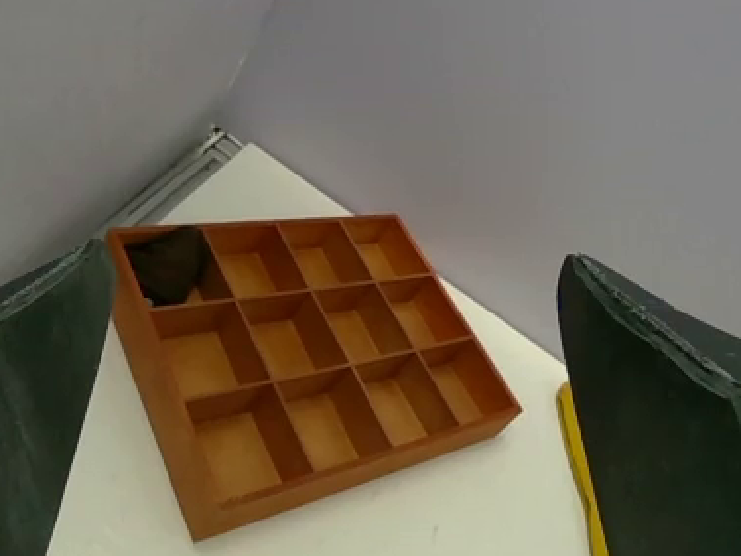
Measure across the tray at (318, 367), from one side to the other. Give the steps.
Real size ≈ 26.9 cm
Edge pixels: (265, 221), (359, 483)
Size in the image = √((359 − 265)² + (483 − 221)²) = 278 px
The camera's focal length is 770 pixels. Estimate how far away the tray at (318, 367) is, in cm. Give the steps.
Depth = focal length × real size / size in the image = 770 × 26.9 / 278 = 74.5 cm
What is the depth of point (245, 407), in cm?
64.5
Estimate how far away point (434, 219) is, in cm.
90.0
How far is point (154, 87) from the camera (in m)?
0.661
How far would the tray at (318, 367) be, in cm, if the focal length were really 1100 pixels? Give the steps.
Depth = focal length × real size / size in the image = 1100 × 26.9 / 278 = 106.4 cm
